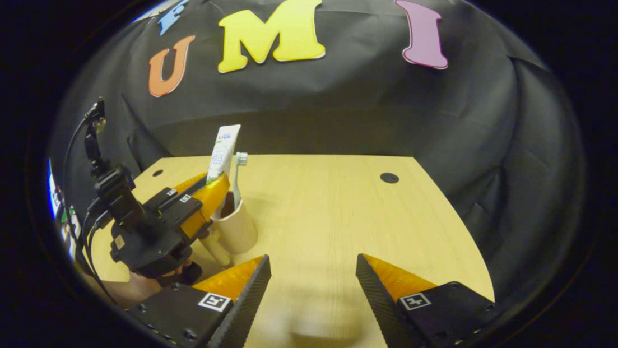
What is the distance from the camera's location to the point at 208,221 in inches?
6.81

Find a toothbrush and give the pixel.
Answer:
(236, 184)

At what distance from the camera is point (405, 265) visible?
222 millimetres

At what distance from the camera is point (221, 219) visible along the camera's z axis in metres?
0.222

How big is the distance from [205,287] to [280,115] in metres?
0.526

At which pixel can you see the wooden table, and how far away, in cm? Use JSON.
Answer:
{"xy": [336, 209], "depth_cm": 36.2}

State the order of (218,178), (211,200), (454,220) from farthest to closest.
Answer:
(454,220) > (218,178) > (211,200)

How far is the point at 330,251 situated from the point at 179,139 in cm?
75.6

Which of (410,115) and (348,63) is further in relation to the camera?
(410,115)

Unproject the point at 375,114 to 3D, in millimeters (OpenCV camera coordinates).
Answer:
(193, -199, 474)

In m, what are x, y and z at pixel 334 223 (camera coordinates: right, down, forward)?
(0.049, 0.106, 0.327)

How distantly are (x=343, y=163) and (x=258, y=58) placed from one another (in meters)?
0.459

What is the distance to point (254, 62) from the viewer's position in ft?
1.385

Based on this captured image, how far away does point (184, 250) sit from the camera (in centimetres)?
12.6

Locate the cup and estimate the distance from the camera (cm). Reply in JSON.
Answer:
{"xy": [236, 231], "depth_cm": 24.6}

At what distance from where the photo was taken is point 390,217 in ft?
1.069

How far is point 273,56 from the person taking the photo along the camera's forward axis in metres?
0.406

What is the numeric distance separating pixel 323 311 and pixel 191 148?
76.2cm

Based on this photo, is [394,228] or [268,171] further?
[268,171]

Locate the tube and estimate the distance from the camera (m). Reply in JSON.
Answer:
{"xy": [224, 151], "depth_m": 0.221}

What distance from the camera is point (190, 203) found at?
0.157 metres
